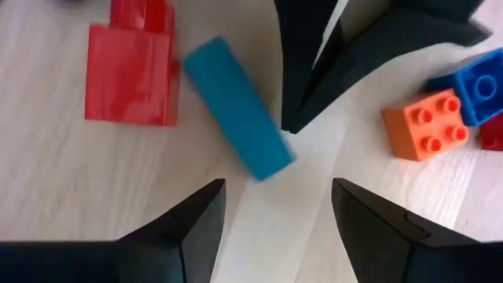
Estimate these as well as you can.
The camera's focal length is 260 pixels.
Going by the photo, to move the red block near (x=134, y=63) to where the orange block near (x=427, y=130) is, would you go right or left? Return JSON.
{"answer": "right"}
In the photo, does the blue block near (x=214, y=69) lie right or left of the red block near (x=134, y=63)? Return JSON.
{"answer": "right"}
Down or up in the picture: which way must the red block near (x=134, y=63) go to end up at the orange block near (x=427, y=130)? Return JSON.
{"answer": "down"}
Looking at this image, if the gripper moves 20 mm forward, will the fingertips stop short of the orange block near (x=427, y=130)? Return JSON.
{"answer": true}
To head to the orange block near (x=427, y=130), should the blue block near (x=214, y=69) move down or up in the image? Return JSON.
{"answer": "down"}
